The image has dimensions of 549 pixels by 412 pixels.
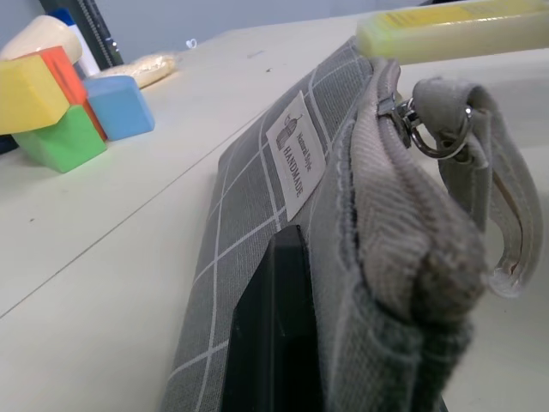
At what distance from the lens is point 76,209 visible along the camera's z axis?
10.63 inches

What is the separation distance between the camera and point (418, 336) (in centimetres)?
5.0

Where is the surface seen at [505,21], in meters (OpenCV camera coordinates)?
(0.091, -0.073, 0.133)

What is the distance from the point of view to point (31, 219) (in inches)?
10.83

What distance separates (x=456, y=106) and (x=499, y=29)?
0.301 ft

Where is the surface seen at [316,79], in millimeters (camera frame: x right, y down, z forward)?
(17, -52, 137)

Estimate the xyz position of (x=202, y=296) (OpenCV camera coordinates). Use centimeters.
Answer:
(-2.8, 3.5, 13.3)

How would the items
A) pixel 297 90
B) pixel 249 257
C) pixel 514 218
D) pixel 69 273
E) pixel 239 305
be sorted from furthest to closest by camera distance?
pixel 69 273 > pixel 297 90 > pixel 249 257 > pixel 514 218 > pixel 239 305

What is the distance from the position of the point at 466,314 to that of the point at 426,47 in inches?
4.77

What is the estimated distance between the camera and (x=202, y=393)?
3.99 inches

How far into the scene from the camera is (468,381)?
10.8 centimetres

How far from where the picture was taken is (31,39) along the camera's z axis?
40.2 cm

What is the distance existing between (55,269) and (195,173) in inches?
4.52

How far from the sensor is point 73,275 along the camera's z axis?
20.3cm

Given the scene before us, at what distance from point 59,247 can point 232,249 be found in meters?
0.163

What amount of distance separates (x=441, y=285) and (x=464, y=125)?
1.72 inches

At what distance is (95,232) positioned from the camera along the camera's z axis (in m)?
0.236

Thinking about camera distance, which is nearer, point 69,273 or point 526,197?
point 526,197

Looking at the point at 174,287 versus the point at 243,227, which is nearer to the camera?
the point at 243,227

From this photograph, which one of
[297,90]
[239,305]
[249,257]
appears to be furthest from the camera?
[297,90]

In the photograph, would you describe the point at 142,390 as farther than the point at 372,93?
Yes

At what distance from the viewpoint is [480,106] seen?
0.245 ft

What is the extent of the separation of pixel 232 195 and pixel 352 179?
100mm
